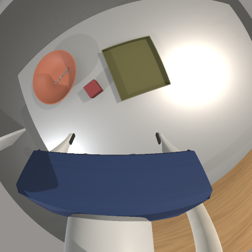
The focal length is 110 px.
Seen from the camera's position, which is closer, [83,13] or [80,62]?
[80,62]

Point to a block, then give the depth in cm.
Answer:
[92,88], 28.6 cm

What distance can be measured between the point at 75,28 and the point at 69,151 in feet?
1.474

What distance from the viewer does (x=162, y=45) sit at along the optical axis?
289 mm

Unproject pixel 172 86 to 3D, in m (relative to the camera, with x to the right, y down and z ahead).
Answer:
(0.145, -0.124, 0.320)

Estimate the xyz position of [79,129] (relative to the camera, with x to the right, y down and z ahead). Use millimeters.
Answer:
(-153, 13, 349)

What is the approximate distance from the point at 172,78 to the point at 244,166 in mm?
622

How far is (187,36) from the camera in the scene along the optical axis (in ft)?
0.907

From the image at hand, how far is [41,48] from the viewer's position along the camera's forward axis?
3.261ft

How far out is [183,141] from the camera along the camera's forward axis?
1.180 ft

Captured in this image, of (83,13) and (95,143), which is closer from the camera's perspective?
(95,143)

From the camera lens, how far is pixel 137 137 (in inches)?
13.99

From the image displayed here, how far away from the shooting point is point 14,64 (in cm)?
100.7

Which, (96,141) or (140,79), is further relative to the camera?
(96,141)

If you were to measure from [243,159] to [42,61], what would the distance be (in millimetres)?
1048

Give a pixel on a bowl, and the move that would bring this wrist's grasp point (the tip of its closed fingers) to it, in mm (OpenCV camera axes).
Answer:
[52,75], offset (-238, -183, 174)

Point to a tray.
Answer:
[135,67]

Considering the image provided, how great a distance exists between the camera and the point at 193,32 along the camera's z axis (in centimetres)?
27.0

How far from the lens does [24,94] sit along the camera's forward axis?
0.317 metres

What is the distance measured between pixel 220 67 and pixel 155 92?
31.3 centimetres
